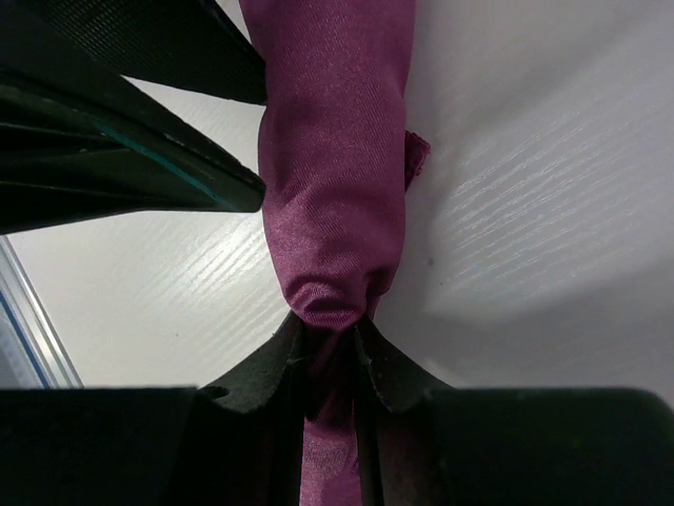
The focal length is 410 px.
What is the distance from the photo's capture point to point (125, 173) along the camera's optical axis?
0.086m

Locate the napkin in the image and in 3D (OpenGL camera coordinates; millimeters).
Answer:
(337, 158), at (1, 24, -104)

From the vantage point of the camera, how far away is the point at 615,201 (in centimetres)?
10.0

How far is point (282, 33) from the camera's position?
0.102m

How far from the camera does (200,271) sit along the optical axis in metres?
0.200

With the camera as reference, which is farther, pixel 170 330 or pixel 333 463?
pixel 170 330

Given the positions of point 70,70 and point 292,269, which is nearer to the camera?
point 70,70

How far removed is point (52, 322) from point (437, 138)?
1.120 feet

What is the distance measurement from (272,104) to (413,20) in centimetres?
4.4

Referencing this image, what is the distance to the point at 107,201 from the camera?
0.094 metres

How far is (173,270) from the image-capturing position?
0.697ft

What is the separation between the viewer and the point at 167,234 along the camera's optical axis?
20.7cm

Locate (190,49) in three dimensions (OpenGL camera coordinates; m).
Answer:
(-0.037, 0.052, -0.104)

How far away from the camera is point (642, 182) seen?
96 millimetres

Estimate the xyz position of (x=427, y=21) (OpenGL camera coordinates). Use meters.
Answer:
(0.025, 0.064, -0.112)

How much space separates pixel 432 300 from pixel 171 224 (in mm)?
135

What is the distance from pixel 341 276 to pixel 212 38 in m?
0.069

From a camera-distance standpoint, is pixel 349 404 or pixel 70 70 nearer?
pixel 70 70
